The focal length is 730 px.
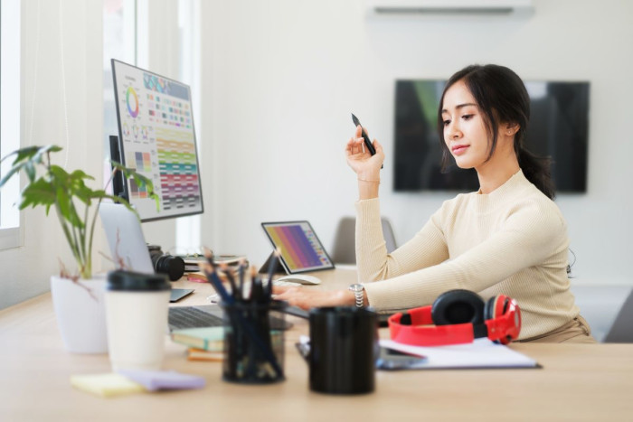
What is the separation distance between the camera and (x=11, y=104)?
169 cm

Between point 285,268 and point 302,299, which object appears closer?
point 302,299

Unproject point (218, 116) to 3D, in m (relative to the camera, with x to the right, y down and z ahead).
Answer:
(-0.61, -0.59, 4.53)

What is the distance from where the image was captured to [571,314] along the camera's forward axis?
1626mm

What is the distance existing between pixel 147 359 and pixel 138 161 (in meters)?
1.01

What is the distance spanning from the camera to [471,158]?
1812 millimetres

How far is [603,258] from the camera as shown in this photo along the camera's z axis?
14.8ft

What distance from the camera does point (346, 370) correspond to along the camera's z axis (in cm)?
83

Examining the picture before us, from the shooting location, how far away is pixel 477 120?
1.81m

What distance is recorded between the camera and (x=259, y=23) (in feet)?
14.8

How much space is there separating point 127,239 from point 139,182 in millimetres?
313

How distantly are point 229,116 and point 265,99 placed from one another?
25 cm

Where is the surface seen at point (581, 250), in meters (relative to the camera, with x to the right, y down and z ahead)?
(1.64, 0.25, 4.52)

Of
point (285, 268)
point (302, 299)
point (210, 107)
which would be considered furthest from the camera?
point (210, 107)

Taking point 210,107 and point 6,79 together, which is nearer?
point 6,79

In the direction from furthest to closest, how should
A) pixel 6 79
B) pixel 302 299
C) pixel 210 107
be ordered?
pixel 210 107
pixel 6 79
pixel 302 299

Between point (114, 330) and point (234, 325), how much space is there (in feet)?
0.53

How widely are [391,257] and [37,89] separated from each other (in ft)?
3.23

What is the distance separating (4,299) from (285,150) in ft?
10.0

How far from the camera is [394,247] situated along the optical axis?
3611mm

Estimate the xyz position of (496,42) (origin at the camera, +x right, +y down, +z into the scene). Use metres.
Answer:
(1.11, -1.04, 4.49)

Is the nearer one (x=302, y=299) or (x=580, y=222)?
(x=302, y=299)

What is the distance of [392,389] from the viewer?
2.83 ft
